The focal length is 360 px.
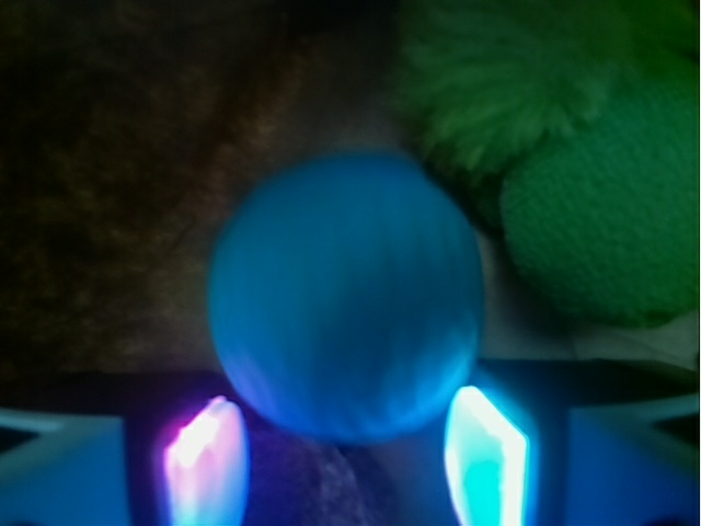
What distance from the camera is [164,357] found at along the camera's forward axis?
68 mm

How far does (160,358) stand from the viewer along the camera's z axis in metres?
0.068

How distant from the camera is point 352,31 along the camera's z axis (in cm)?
6.5

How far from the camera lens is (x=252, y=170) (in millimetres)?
70

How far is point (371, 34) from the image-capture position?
6.4 centimetres
